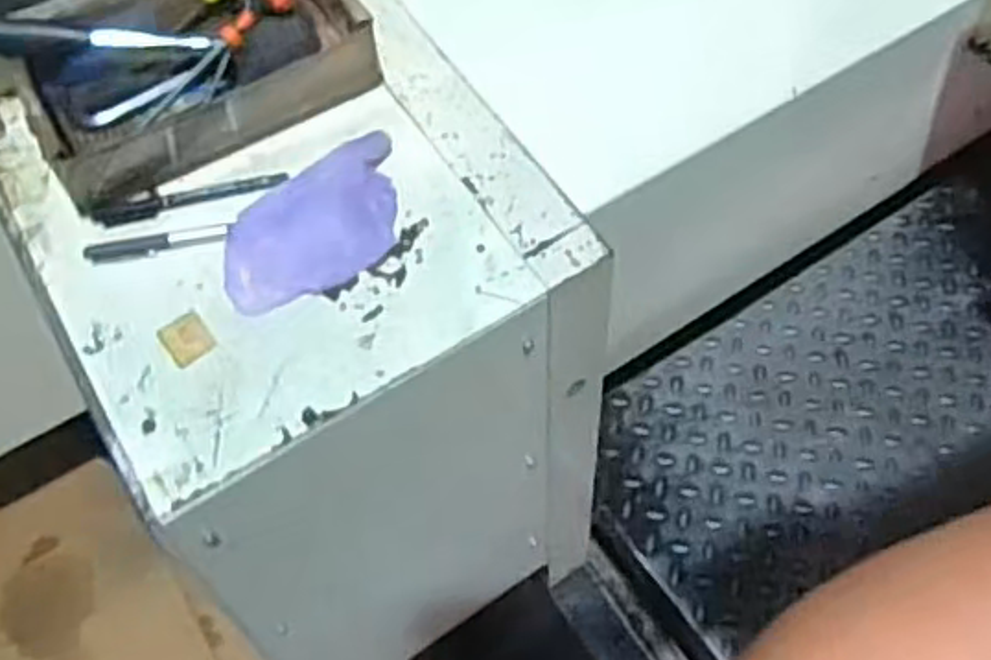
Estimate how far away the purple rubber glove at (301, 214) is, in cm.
75.6
